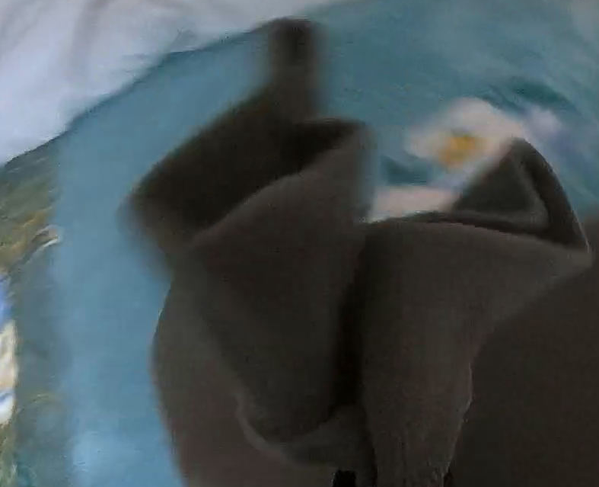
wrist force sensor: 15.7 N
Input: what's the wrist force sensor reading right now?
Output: the wrist force sensor reads 15.7 N.
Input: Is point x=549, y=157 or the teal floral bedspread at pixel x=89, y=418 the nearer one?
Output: point x=549, y=157
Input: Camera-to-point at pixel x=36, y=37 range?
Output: around 38.6 cm
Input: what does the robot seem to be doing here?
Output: it looks like it's handling a dark piece of cloth, maybe to fold it or move it.
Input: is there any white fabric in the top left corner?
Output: yes, there's some white fabric up in the top left corner.
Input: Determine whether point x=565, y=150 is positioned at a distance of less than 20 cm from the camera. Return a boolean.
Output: false
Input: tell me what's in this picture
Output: a dark grey-brown piece of cloth is bunched up in front of a teal fabric with a floral pattern, with some white material in the top left.
